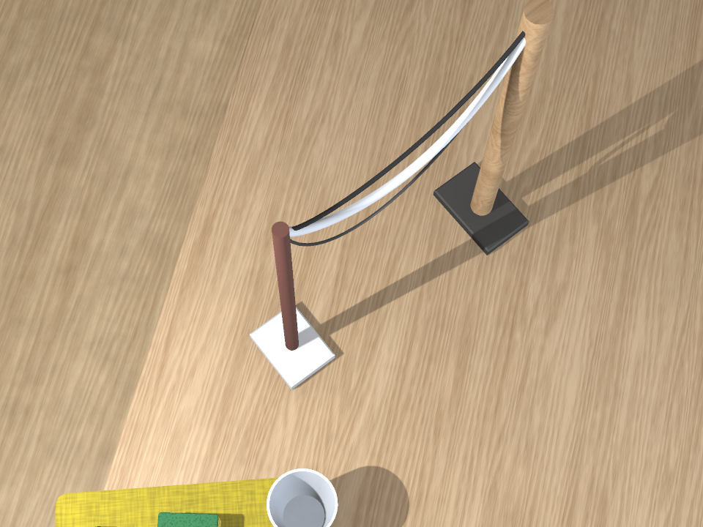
* **distance camera to point x=545, y=93:** 1.50 m
* **nearer item, point x=128, y=192 vs point x=490, y=196:** point x=490, y=196
* **point x=467, y=110 or point x=121, y=312 nearer camera:** point x=467, y=110
* **estimated 3D distance, point x=128, y=192 to point x=490, y=196:** 1.13 m
* **point x=38, y=391 vs point x=539, y=88 farther:** point x=38, y=391
* **Euclidean point x=38, y=391–point x=467, y=110:** 1.31 m
